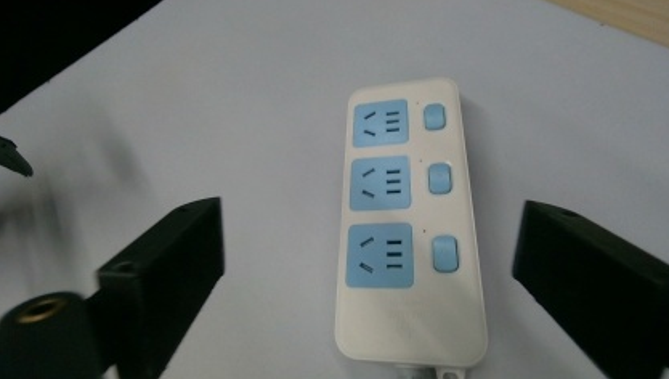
Order point column 446, row 220 and point column 499, row 44 by distance to the camera: which is closest? Point column 446, row 220
Which of point column 422, row 161 or point column 424, row 26 is the shorter distance from the camera? Point column 422, row 161
distance camera point column 629, row 53
I need it in centimeters. 22.3 cm
Give me the depth of point column 631, row 309. I need it in centimeters. 6.4 cm
how far point column 555, row 40 from point column 446, row 220
I need it in centimeters. 16.7 cm
What distance separates point column 555, row 40 from the camera in centimeters? 24.3 cm
How far does point column 422, row 161 sit from point column 629, row 53 in centimeters? 15.9 cm
